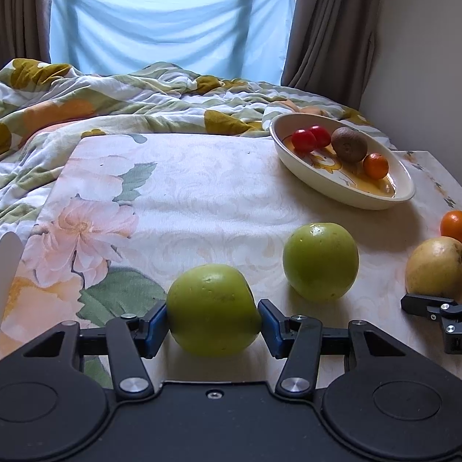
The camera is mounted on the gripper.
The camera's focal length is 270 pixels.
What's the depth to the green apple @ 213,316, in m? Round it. 0.12 m
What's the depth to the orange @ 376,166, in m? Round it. 0.28 m
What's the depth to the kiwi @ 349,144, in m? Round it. 0.29 m
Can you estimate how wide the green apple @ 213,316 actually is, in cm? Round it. 4 cm
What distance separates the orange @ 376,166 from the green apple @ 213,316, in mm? 289 mm
